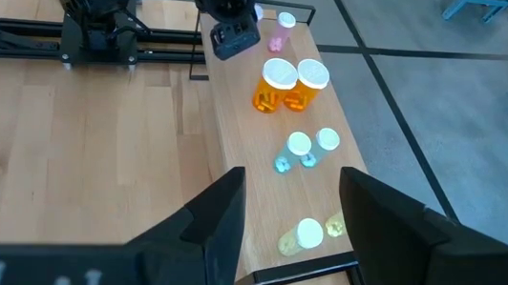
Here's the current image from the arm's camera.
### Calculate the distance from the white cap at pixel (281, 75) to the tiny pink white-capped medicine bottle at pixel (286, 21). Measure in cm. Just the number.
12

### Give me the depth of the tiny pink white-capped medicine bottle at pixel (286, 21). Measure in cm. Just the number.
46

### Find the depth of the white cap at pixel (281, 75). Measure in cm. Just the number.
39

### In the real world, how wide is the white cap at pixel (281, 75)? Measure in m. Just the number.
0.05

